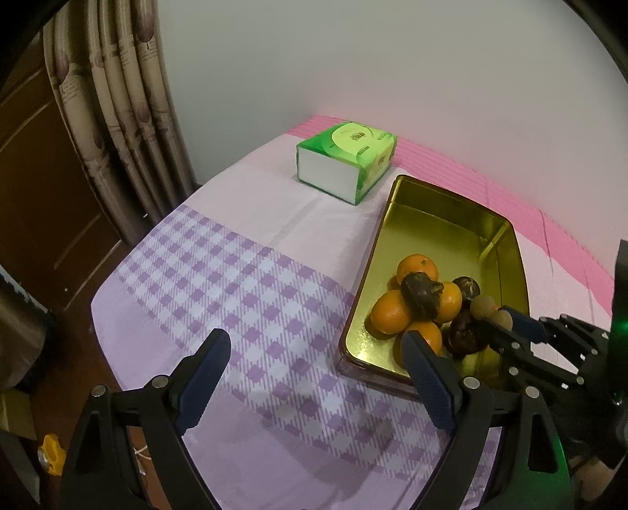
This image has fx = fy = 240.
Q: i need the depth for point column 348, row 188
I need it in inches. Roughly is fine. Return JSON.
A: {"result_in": 12}
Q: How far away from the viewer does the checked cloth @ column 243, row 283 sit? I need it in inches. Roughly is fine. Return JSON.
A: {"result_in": 9}
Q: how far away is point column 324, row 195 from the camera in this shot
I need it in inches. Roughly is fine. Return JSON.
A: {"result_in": 12}
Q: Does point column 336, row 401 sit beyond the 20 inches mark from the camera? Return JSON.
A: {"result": false}
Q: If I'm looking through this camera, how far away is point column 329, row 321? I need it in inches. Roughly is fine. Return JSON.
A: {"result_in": 8}
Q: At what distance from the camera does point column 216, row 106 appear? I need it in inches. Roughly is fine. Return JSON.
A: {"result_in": 25}
